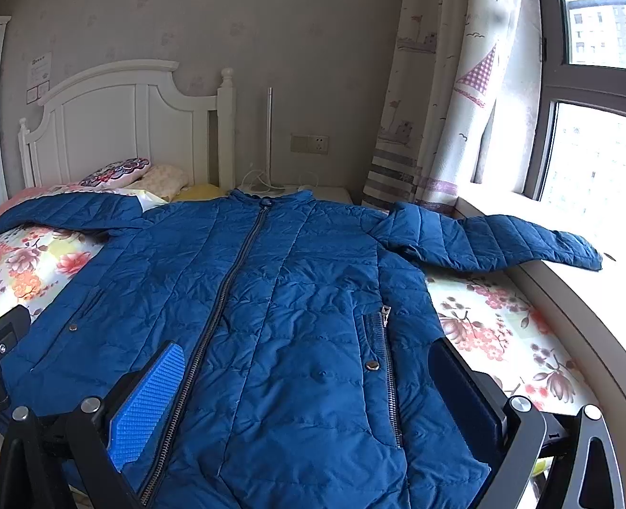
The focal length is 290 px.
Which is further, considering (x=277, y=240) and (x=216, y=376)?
(x=277, y=240)

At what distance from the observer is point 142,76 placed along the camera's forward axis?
102.3cm

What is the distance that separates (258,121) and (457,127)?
903 mm

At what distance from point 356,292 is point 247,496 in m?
0.268

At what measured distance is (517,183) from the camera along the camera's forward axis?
33.19 inches

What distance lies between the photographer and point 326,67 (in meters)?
1.086

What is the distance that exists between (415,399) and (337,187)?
118.6 centimetres

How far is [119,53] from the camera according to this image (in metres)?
0.973

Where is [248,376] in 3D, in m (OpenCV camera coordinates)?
(-0.055, 0.105, 0.233)

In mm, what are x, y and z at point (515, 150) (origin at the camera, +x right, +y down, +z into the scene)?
(695, -361, 789)

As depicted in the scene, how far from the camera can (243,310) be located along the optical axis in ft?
1.017

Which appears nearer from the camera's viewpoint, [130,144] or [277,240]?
[277,240]

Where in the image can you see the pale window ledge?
(591, 327)

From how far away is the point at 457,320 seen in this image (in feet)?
1.125

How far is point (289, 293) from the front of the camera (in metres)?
0.347

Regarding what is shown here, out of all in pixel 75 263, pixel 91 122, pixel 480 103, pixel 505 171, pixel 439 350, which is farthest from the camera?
pixel 91 122

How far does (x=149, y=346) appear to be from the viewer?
0.249 metres

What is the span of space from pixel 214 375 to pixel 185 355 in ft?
0.139
